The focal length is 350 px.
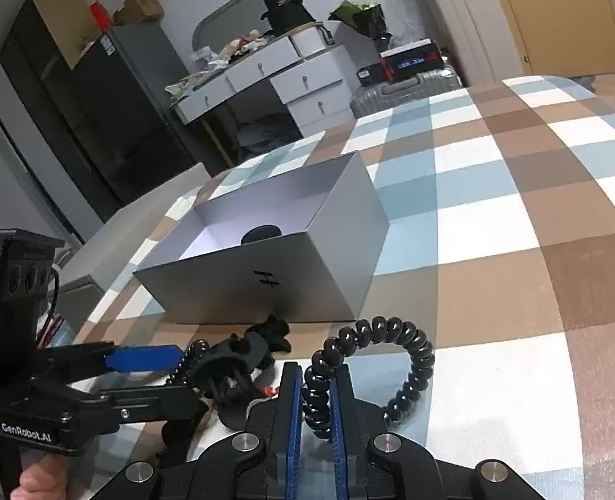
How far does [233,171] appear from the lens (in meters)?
0.675

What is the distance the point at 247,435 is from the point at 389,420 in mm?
76

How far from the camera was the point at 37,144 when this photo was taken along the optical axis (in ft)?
7.532

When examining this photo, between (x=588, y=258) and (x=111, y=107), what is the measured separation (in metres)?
2.465

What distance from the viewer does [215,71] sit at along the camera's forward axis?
165.7 cm

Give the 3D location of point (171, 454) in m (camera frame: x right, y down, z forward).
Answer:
(-0.080, 0.116, 0.165)

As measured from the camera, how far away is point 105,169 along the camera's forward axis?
7.548 feet

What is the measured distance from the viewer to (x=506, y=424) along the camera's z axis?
0.107m

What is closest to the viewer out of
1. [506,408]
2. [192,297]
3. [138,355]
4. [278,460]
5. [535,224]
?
[278,460]

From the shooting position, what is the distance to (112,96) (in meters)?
1.831

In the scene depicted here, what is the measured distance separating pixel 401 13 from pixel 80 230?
3.173 m

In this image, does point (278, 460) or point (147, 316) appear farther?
point (147, 316)

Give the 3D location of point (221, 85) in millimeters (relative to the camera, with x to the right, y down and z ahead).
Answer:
(-461, -888, 1679)

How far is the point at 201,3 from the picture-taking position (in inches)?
70.20

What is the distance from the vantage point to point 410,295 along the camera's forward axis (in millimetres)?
192

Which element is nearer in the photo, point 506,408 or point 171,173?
point 506,408

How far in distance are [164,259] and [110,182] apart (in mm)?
2570

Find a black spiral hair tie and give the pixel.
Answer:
[378,349]
